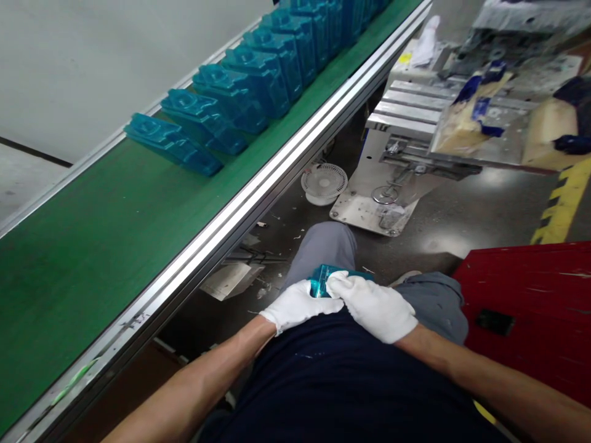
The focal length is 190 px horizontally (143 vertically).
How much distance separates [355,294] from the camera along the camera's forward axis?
29.6cm

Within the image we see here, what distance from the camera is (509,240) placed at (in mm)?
1032

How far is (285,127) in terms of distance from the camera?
413 millimetres

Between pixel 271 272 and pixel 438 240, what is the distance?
1.011 metres

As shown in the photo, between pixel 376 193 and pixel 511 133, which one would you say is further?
pixel 376 193

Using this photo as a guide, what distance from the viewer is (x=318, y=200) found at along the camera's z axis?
1.165 meters

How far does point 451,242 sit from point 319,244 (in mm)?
1025

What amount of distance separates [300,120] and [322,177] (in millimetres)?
637

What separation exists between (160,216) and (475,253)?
1.280 m

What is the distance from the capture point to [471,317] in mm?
601

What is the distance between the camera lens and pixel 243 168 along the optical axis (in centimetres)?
39.6

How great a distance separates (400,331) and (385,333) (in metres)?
0.022

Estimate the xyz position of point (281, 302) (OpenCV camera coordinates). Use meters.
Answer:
(-0.023, 0.181, 0.321)

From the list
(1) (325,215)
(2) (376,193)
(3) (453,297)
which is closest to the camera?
(3) (453,297)

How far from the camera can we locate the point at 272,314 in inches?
11.88

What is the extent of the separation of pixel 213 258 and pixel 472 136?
44.8 cm

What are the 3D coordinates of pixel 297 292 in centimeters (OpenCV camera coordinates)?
(0.4, 16.6, 33.8)

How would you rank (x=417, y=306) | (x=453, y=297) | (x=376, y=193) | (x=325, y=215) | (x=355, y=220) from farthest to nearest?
1. (x=325, y=215)
2. (x=355, y=220)
3. (x=376, y=193)
4. (x=453, y=297)
5. (x=417, y=306)

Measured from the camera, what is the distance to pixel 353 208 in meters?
1.032

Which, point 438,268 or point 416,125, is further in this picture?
point 438,268

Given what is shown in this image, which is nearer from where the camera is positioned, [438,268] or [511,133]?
[511,133]

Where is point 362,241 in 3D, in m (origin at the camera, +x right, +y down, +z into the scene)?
(0.389, 0.158, 1.089)

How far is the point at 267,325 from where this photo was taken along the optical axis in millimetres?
289
